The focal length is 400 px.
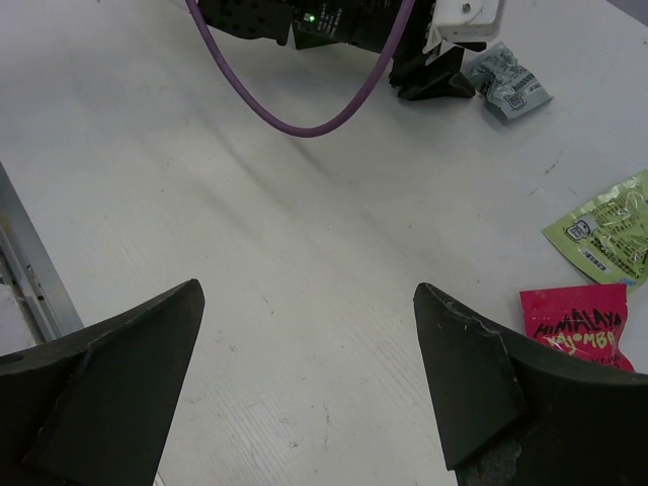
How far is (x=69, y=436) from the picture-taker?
0.073m

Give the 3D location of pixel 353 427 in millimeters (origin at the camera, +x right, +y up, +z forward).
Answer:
(25, -150, 332)

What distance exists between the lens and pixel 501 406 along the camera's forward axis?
7.9 centimetres

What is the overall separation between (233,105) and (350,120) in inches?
5.51

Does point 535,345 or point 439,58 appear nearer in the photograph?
point 535,345

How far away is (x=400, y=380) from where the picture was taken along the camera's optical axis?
342mm

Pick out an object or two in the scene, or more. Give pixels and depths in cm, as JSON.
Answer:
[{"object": "light-green packet", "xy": [605, 228], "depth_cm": 36.5}]

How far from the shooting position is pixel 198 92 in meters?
0.474

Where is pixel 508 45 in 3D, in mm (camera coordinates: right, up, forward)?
(219, 243, 467)

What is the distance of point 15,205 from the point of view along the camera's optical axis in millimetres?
441

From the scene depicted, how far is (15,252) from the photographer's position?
0.423m

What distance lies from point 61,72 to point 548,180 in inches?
23.48

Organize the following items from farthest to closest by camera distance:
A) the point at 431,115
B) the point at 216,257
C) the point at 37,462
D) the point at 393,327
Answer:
the point at 431,115 → the point at 216,257 → the point at 393,327 → the point at 37,462

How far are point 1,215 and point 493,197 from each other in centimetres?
53.4

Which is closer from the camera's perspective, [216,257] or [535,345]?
[535,345]

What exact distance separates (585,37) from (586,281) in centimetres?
30.4

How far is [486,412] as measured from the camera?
8.7 centimetres

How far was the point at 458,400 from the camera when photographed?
10.5 cm
